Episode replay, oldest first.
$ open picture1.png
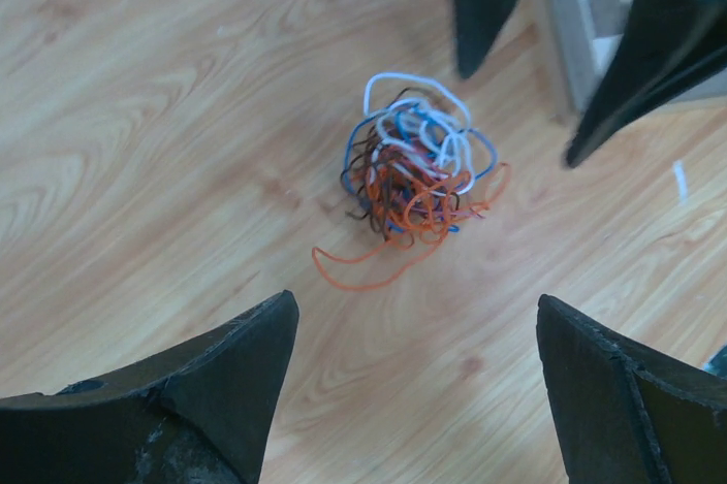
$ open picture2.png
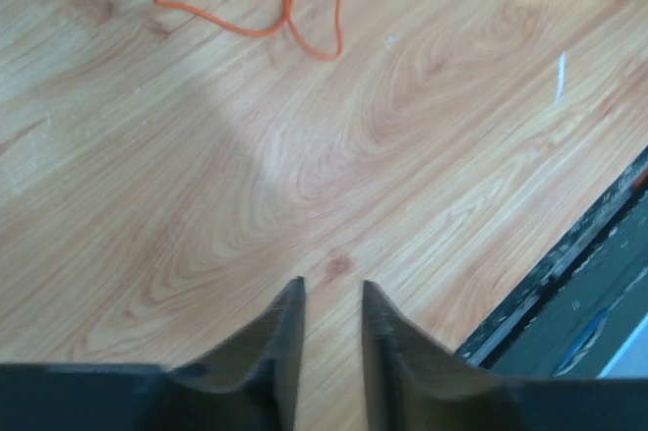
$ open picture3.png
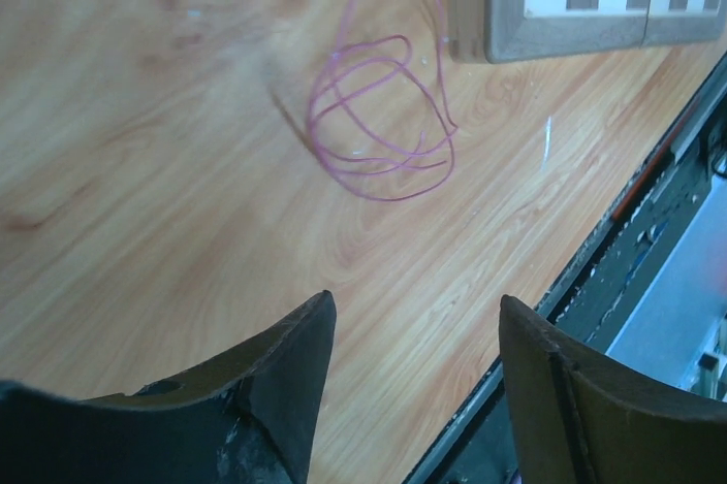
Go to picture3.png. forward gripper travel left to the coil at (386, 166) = 8.1cm
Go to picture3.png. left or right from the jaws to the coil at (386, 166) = left
